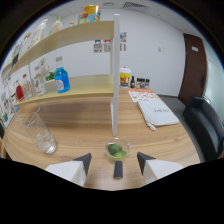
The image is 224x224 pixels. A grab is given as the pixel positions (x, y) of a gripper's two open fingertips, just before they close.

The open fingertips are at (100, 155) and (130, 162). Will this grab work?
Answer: Yes

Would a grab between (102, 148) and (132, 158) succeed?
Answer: Yes

